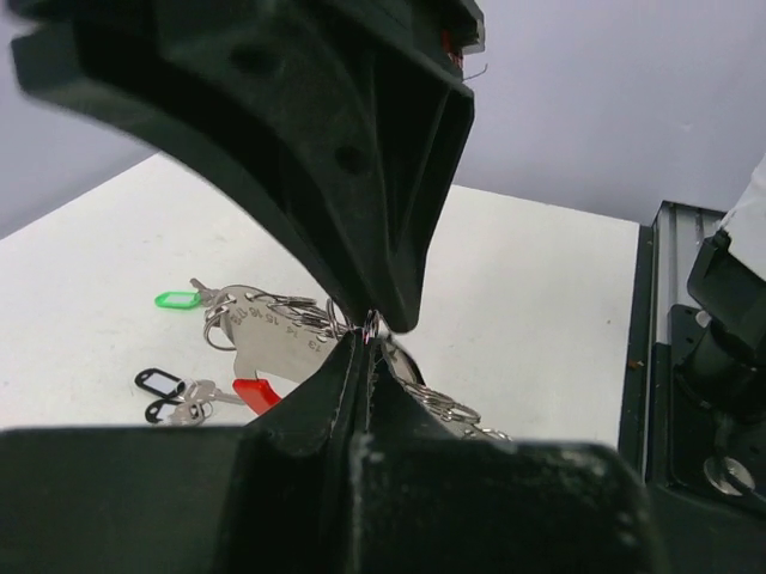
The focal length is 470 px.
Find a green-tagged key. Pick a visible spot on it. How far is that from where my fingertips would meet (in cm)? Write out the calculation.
Where the fingertips would meet: pixel (364, 346), depth ≈ 14.9 cm
Green-tagged key: pixel (174, 299), depth ≈ 47.5 cm
Ahead = object depth - fingertip depth = 47.5 - 14.9 = 32.6 cm
Right of the fingertips ≈ -20.4 cm
Down from the fingertips ≈ -1.0 cm
Distance = sqrt(ahead^2 + right^2 + down^2) = sqrt(32.6^2 + (-20.4)^2 + (-1.0)^2) = 38.5 cm
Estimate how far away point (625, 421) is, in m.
0.37
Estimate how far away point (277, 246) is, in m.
0.55
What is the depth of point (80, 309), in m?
0.47
